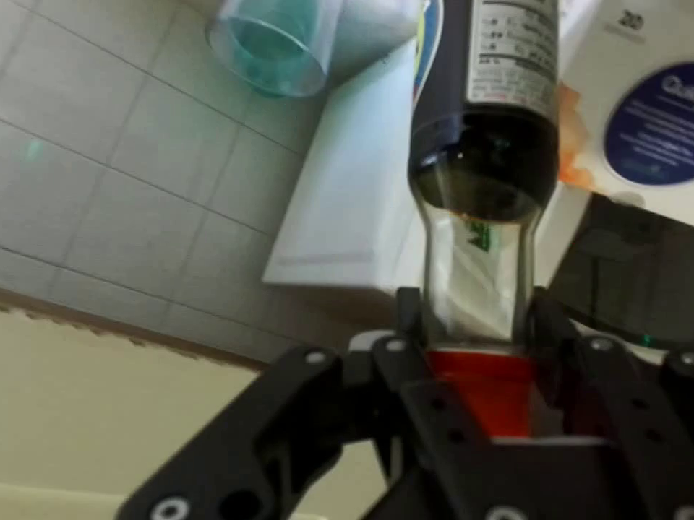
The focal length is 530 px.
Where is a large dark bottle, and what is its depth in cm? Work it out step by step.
Pixel: (483, 161)
Opposite edges: (409, 174), (556, 175)
Size in pixels = √((556 − 409)² + (175 − 174)²) = 147 px
True size ≈ 4.3 cm
Depth = focal length × true size ÷ size in pixels = 530 × 4.3 ÷ 147 = 15.5 cm
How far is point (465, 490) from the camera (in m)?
0.07
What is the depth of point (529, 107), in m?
0.15
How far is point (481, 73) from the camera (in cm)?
15.0
